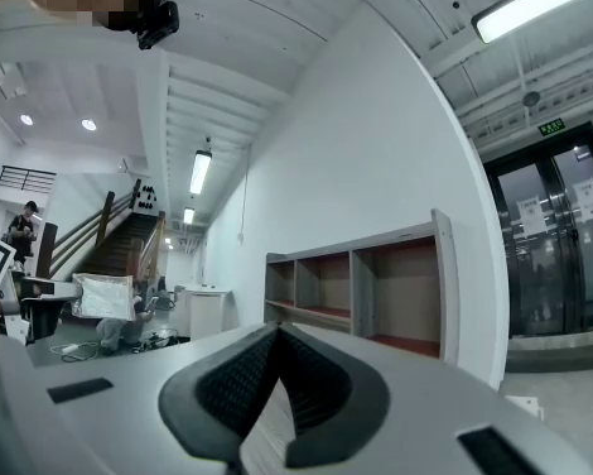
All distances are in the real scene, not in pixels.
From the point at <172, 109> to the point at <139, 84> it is 0.59 m.
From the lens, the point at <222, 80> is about 1.40 m away.
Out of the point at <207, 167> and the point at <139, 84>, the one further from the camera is the point at <207, 167>.
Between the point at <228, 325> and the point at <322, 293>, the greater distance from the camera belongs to the point at <228, 325>.
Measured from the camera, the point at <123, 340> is 1.47 m away.
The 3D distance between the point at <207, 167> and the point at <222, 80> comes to 1.09 m.
